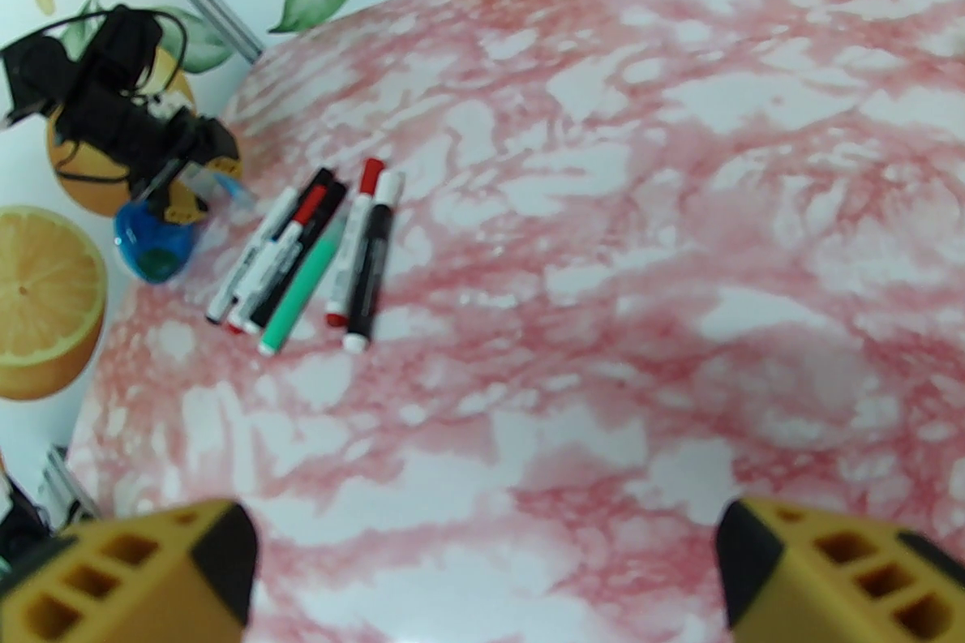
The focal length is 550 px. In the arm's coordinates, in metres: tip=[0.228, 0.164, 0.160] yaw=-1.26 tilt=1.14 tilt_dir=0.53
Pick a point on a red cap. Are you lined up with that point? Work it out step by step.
Red cap: at (373, 168)
Spot straight below the gripper: (650, 571)
Error right in the picture ≈ -0.165 m
Error up in the picture ≈ 0.300 m
Picture right, in the arm's axes = (cos(yaw), sin(yaw)) = (cos(-1.26), sin(-1.26)) = (0.306, -0.952)
Picture up, in the arm's axes = (-sin(yaw), cos(yaw)) = (0.952, 0.306)
Move = error right * picture right + error up * picture up = -0.165 * (0.306, -0.952) + 0.300 * (0.952, 0.306) = (0.235, 0.249) m
Goal = tip + move = (0.228, 0.164) + (0.235, 0.249) = (0.463, 0.413) m
Length of the move = sqrt(0.235^2 + 0.249^2) = 0.342 m
Lined up (within 0.02 m)? 0.342 >= 0.02, so no
